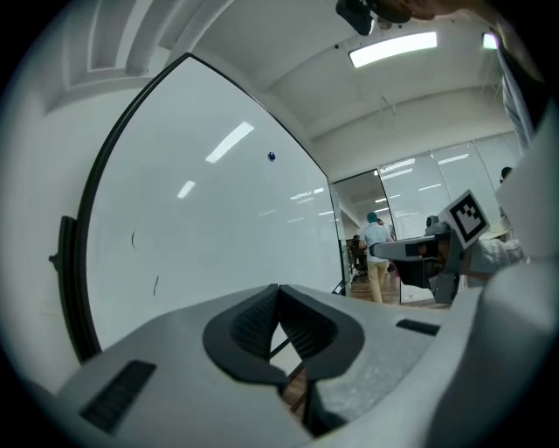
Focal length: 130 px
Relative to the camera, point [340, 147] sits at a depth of 2.47 m.
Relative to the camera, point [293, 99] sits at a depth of 1.77 m.
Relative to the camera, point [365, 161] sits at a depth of 2.15 m.
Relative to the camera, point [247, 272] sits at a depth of 0.28 m.
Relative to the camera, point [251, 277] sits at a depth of 0.28 m.
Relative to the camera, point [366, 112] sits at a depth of 1.87 m.
